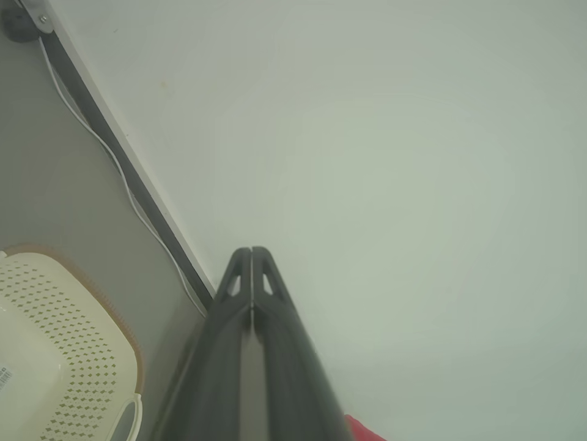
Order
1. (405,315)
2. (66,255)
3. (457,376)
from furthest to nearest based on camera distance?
1. (457,376)
2. (405,315)
3. (66,255)

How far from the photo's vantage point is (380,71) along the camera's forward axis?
576 mm

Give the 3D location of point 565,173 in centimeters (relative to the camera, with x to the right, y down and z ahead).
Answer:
(54.7, -9.5, 64.5)

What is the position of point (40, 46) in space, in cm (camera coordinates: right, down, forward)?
(-52.1, -36.3, 55.4)

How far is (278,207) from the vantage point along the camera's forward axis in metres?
0.751

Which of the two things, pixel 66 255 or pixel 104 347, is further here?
pixel 66 255

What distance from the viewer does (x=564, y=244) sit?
2.398 feet

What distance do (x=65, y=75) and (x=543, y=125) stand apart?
97.0cm

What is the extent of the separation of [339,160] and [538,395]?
3.513 ft

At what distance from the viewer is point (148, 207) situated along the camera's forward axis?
0.768m

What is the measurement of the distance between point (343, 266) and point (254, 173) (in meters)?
0.351

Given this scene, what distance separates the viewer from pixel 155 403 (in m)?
0.641

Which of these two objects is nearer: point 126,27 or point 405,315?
point 126,27

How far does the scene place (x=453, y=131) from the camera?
0.622 m

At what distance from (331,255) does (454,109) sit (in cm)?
42.2

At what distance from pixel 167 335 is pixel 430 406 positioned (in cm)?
101.2

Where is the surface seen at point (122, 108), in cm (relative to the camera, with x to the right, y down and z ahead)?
(-38.5, -25.5, 64.2)

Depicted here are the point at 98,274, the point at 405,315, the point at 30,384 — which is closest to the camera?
the point at 30,384

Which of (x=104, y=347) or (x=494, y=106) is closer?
(x=104, y=347)

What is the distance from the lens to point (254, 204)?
0.751 metres

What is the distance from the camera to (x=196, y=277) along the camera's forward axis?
900 millimetres

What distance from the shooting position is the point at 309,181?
0.705 m

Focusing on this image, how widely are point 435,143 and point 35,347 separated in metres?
0.810
